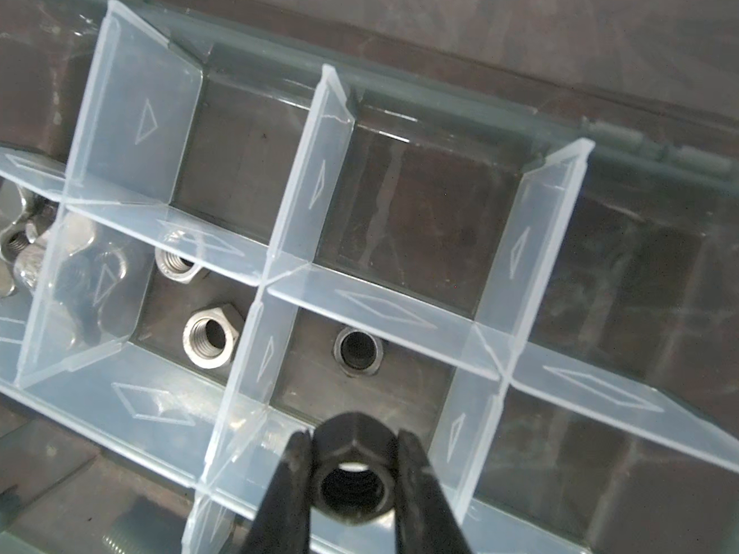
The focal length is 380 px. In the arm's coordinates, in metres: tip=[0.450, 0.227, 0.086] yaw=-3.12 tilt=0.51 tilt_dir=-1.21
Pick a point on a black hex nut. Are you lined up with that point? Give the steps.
Black hex nut: at (351, 453)
Going straight down, the gripper lands at: (344, 449)
Offset right in the image: about 0.003 m
Offset up in the image: about 0.005 m
Image right, in the arm's axes = (cos(yaw), sin(yaw)) = (cos(-3.12), sin(-3.12)) = (-1.000, -0.022)
Image up, in the arm's axes = (-sin(yaw), cos(yaw)) = (0.022, -1.000)
Move = offset right * image right + offset up * image up = 0.003 * (-1.000, -0.022) + 0.005 * (0.022, -1.000) = (-0.003, -0.005) m
Target = tip + move = (0.450, 0.227) + (-0.003, -0.005) = (0.447, 0.222) m
Distance to move = sqrt((-0.003)^2 + (-0.005)^2) = 0.006 m
Lined up (within 0.02 m)? 0.006 < 0.02, so yes
